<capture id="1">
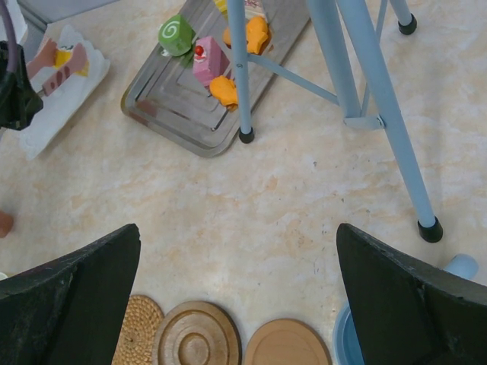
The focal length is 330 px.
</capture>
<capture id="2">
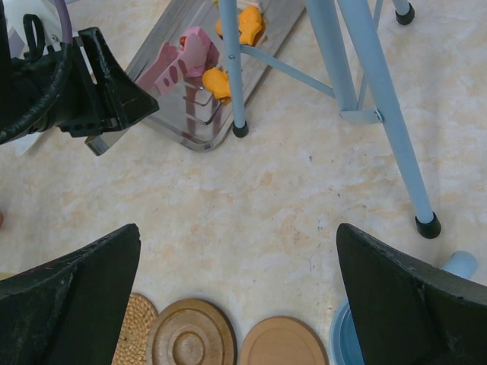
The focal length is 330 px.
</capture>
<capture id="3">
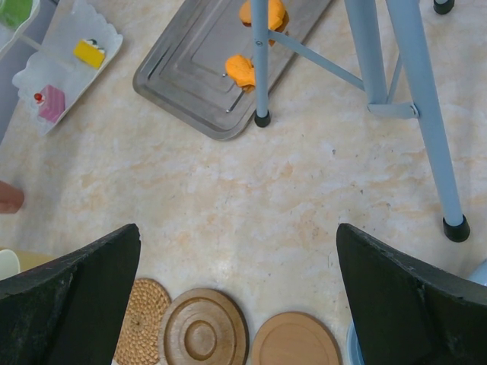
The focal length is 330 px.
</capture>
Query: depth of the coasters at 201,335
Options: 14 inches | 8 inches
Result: 14 inches
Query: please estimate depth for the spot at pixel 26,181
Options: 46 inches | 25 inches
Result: 25 inches
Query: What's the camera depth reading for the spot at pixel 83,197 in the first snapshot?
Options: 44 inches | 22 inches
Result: 22 inches
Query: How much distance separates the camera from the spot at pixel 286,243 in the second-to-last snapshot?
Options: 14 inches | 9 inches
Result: 14 inches
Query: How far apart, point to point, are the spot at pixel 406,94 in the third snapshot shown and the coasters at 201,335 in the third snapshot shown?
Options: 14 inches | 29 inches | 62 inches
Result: 14 inches
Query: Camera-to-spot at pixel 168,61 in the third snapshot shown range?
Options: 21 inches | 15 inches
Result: 21 inches
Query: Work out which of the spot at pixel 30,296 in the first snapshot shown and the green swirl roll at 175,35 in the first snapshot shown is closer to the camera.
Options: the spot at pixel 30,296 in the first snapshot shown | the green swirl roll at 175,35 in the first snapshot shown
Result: the spot at pixel 30,296 in the first snapshot shown
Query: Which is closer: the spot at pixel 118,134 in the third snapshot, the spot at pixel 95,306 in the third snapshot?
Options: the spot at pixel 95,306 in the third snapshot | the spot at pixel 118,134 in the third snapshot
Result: the spot at pixel 95,306 in the third snapshot
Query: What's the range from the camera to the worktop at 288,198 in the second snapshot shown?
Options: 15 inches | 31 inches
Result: 15 inches
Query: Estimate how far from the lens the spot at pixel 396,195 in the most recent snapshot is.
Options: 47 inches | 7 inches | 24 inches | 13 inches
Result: 13 inches
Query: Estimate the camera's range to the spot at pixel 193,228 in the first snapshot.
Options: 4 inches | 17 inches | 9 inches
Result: 17 inches
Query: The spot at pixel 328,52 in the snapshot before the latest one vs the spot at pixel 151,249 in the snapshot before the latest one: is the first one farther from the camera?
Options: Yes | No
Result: No
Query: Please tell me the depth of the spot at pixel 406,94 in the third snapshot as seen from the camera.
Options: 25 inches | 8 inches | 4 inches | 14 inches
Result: 14 inches
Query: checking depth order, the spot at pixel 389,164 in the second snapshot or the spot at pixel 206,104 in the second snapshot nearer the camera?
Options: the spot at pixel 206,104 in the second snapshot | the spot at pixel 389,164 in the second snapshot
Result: the spot at pixel 389,164 in the second snapshot
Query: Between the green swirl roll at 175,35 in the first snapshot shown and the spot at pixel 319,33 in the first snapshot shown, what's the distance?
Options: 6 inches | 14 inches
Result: 14 inches
